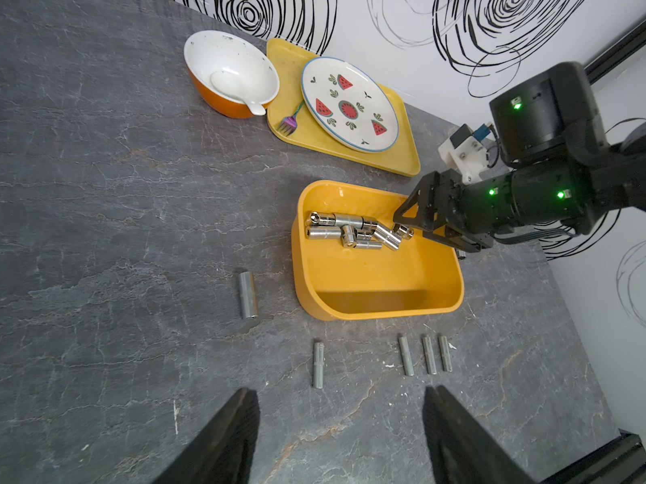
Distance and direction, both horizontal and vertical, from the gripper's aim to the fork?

left by 8.2 cm / up by 5.2 cm

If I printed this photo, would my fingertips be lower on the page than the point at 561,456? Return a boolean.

false

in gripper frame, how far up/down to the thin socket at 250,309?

down by 10.1 cm

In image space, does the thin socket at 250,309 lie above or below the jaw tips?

above

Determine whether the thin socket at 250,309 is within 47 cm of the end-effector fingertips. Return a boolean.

true

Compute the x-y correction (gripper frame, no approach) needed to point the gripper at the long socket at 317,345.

left by 2.6 cm / down by 15.1 cm

